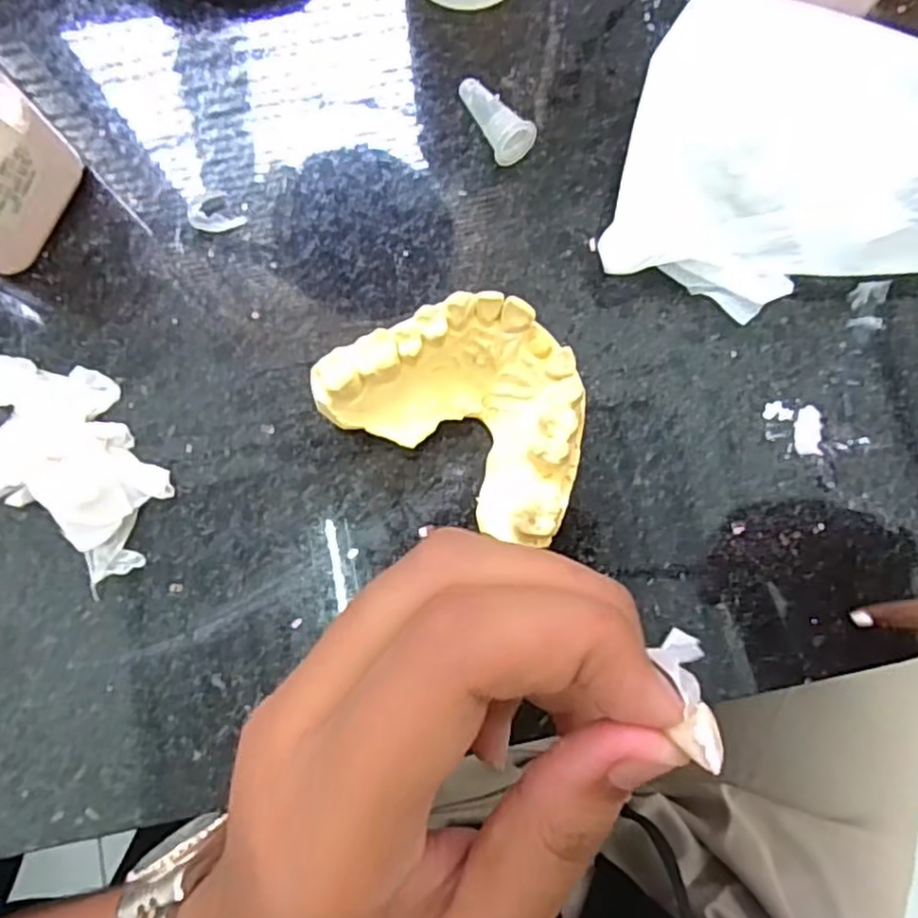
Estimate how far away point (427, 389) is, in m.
0.167
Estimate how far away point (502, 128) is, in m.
0.194
